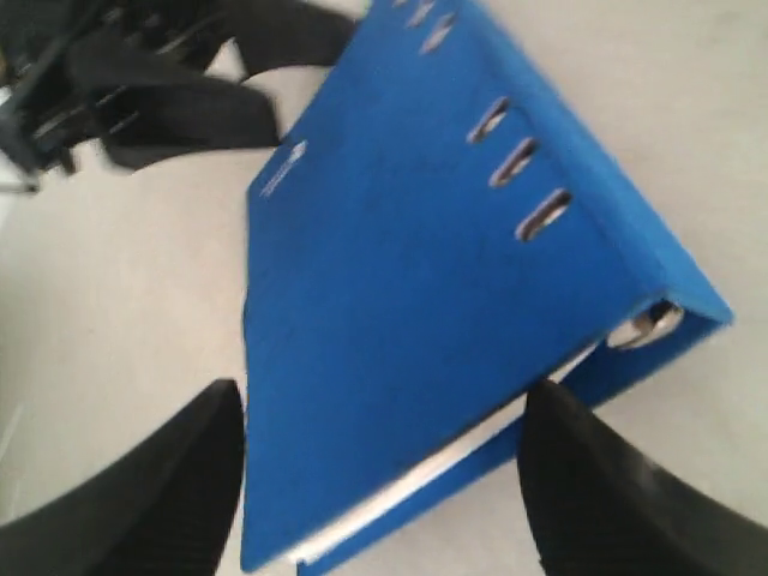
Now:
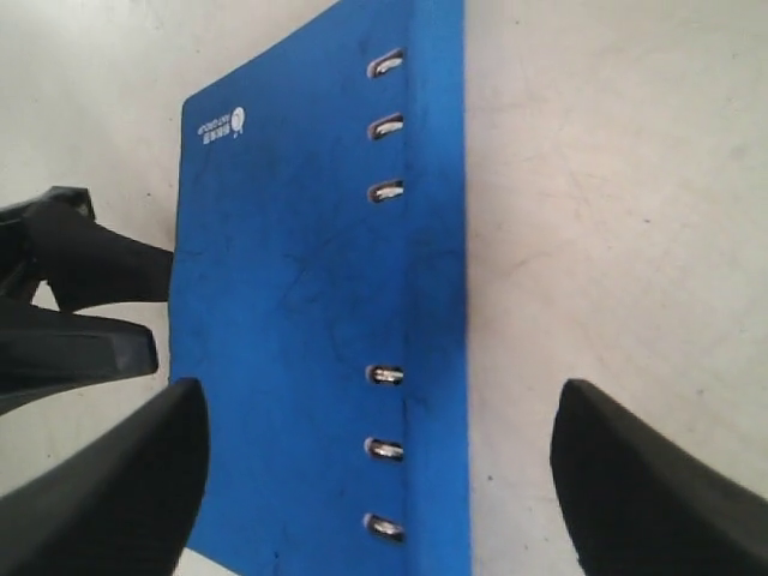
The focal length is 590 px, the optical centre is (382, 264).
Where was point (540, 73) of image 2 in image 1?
[664, 135]
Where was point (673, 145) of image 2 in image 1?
out of view
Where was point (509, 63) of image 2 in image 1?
[629, 123]
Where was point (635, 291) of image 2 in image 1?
out of view
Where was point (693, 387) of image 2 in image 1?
out of view
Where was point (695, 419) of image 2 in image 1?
out of view
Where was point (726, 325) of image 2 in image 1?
out of view
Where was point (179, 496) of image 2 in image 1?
on the gripper
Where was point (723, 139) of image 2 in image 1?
out of view
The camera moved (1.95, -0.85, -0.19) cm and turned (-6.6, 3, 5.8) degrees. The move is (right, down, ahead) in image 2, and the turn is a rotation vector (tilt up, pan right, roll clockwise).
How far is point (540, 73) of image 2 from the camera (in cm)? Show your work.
In image 1: (664, 135)
Lens distortion: small
Corrected for the turn = (664, 135) rotated by (6.6, -3, -5.8) degrees = (618, 39)
Disparity in x = 618 - 540 = 78 px
Pixels from centre = 618 - 382 = 236 px
Depth = (focal length * move right - pixels from centre * move ahead) / disparity = (590 * 1.95 - 236 * (-0.19)) / 78 = (1150.5 - (-44.84)) / 78 = 1195.34 / 78 = 15.3 cm
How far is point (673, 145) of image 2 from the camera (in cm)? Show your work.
In image 1: out of view, so can't triangulate
Depth by eye: about 13.1 cm
